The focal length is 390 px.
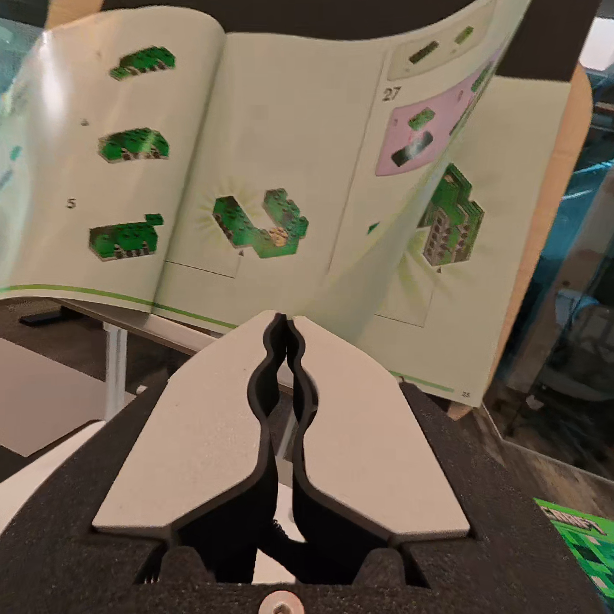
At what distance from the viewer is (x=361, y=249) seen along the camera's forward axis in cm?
22.4

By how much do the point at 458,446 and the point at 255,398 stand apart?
4.5cm

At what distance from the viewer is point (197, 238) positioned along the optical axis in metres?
0.231

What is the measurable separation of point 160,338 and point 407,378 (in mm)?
142

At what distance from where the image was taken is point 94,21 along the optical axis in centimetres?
24.4

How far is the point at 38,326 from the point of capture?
1952 mm

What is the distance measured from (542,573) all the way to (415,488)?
0.069ft

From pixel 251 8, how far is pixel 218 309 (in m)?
0.181

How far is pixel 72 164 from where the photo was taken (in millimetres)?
197

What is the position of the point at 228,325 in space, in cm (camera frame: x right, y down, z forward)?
(-4.5, 1.2, 22.1)

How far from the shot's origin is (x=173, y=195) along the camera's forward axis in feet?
0.722

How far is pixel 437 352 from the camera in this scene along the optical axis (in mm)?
213

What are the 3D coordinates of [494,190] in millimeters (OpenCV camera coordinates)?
(100, -61, 224)

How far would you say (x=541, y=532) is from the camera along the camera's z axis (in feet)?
0.204

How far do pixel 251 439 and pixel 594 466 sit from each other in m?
3.062

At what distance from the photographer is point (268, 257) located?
22.6 centimetres

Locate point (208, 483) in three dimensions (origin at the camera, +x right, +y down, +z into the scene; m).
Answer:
(-0.018, 0.032, 0.066)
